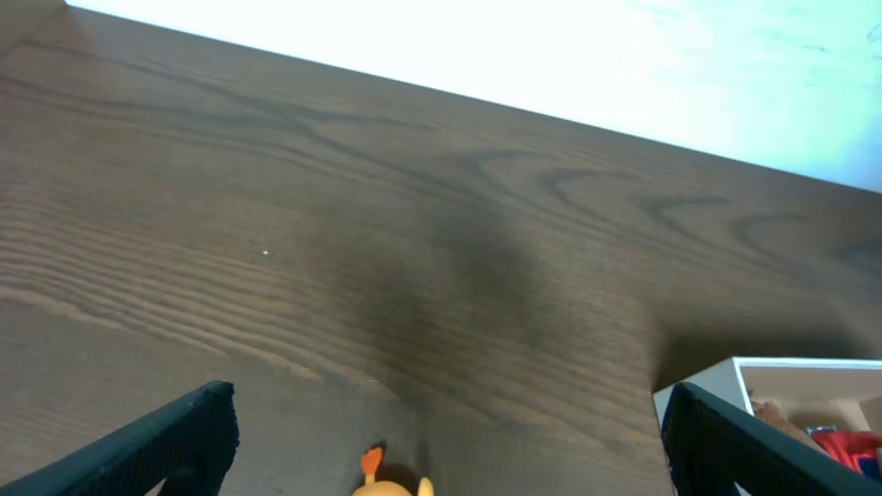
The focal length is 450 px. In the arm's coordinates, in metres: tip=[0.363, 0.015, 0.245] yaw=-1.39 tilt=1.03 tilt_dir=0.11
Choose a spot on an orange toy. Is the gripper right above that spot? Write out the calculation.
Orange toy: pixel (372, 463)
Spot straight below the gripper: (398, 493)
Offset right in the image ≈ -0.019 m
Offset up in the image ≈ 0.018 m
Image right, in the arm's axes = (cos(yaw), sin(yaw)) = (cos(-1.39), sin(-1.39)) = (0.180, -0.984)
Image up, in the arm's axes = (-sin(yaw), cos(yaw)) = (0.984, 0.180)
Move = offset right × image right + offset up × image up = -0.019 × (0.180, -0.984) + 0.018 × (0.984, 0.180) = (0.014, 0.022) m
Target = tip + move = (0.363, 0.015) + (0.014, 0.022) = (0.377, 0.037) m
Length of the move = √(0.014² + 0.022²) = 0.026 m
Lined up (within 0.02 m)? 0.026 ≥ 0.02, so no
